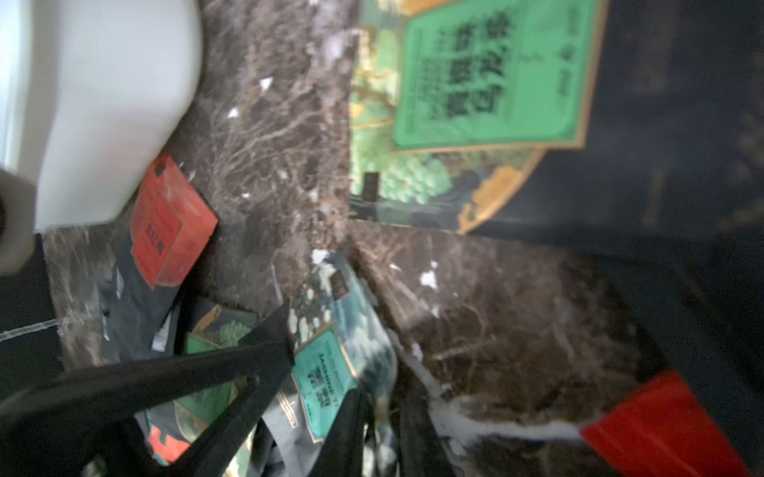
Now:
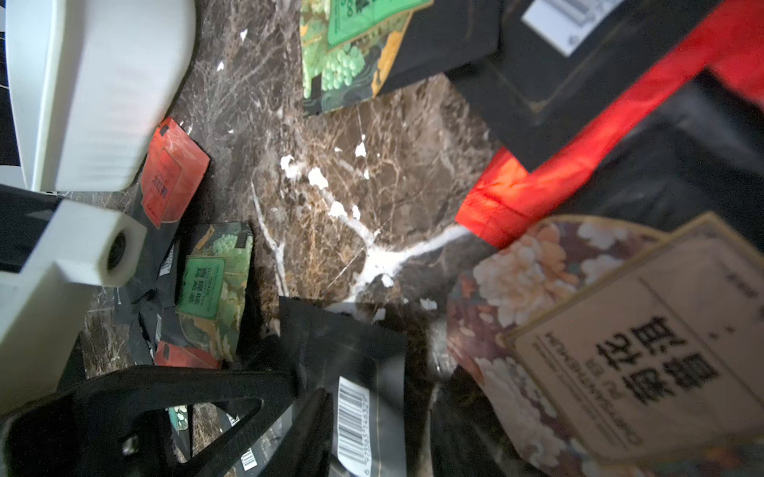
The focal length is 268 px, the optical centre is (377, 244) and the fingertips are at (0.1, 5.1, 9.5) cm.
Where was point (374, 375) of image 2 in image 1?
out of view
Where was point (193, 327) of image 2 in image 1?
[193, 428]
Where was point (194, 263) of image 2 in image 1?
[195, 346]
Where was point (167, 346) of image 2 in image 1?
[163, 434]
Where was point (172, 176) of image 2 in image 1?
[170, 230]
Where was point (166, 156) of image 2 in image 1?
[163, 205]
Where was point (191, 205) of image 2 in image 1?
[194, 269]
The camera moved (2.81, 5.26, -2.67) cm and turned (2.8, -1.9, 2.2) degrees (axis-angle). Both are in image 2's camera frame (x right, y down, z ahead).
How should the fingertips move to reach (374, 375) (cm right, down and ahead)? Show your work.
In image 1: out of view, so can't triangulate
Depth by eye ≈ 11.0 cm
Right of the camera ≈ -0.1 cm
Down from the camera ≈ 5.0 cm
Offset = (right, down, depth) − fingertips = (-0.1, 5.0, 11.0) − (0.1, 5.1, 9.5) = (-0.2, -0.1, 1.5) cm
Between the fingers? maybe
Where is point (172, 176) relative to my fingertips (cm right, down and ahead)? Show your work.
In image 1: (170, 230)
Lens distortion: small
Corrected for the turn = (170, 230) rotated by (-2.8, 1.9, -2.2) degrees = (184, 251)
Shift in y = 251 − 176 = 75 px
Pixels from centre = 251 − 244 = 7 px
Depth = (focal length × move down − pixels from centre × move ahead) / shift = (268 × 5.26 − 7 × (-2.67)) / 75 = (1409.68 − (-18.69)) / 75 = 1428.37 / 75 = 19.0 cm
Right of the camera ≈ -14.5 cm
Down from the camera ≈ -4.6 cm
Offset = (right, down, depth) − fingertips = (-14.5, -4.6, 19.0) − (0.1, 5.1, 9.5) = (-14.6, -9.7, 9.5) cm
Between the fingers? no
